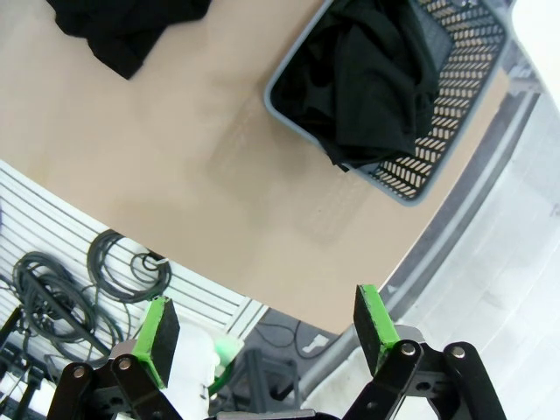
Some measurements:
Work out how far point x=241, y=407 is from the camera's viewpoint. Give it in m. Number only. 1.50
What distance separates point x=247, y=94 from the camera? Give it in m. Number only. 0.40
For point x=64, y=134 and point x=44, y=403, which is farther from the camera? point x=44, y=403
